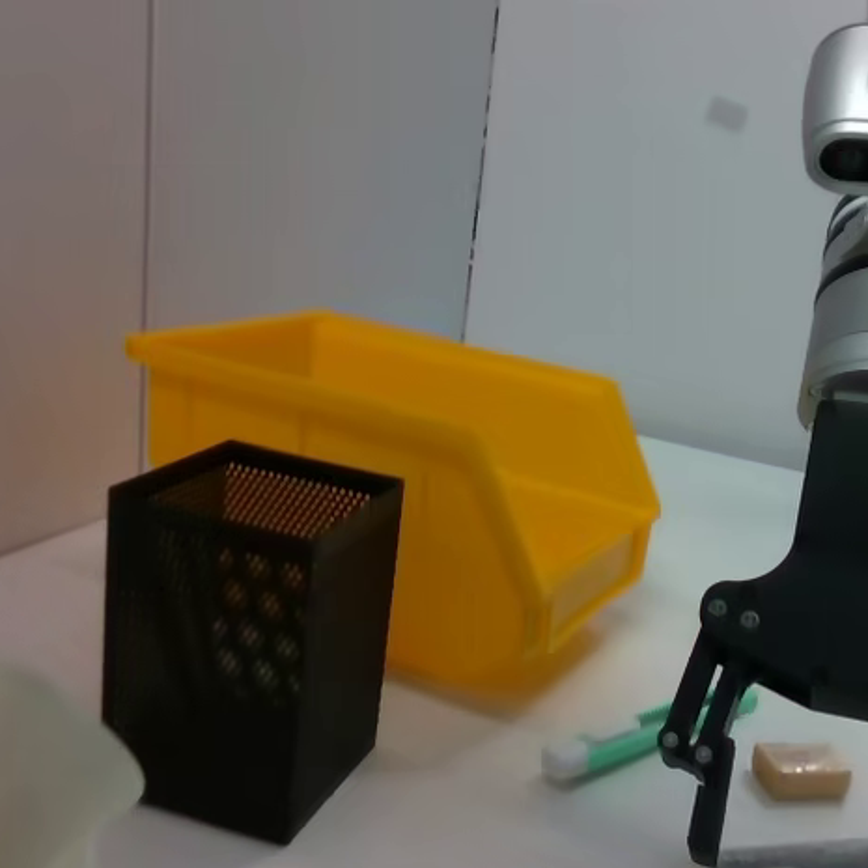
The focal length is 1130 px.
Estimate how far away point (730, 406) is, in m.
0.952
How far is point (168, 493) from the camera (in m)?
0.389
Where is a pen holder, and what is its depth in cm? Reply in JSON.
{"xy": [252, 555], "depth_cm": 34.9}
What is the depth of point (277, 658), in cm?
35.7
